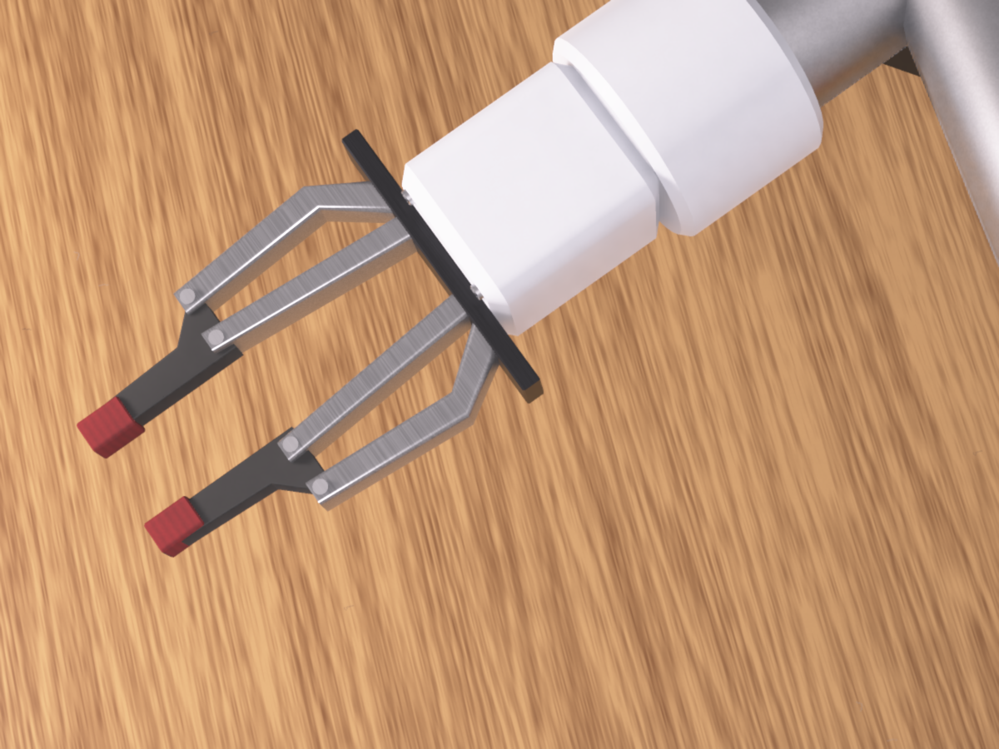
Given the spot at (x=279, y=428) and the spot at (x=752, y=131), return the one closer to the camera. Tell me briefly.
The closer one is the spot at (x=752, y=131).
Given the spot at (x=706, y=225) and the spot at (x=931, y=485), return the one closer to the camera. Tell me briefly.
The closer one is the spot at (x=706, y=225).
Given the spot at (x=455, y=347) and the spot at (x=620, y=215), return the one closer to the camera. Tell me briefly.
The closer one is the spot at (x=620, y=215).
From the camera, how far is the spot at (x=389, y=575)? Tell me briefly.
Around 88.1 centimetres.
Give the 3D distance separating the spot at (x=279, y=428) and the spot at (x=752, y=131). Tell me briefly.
~32.2 centimetres
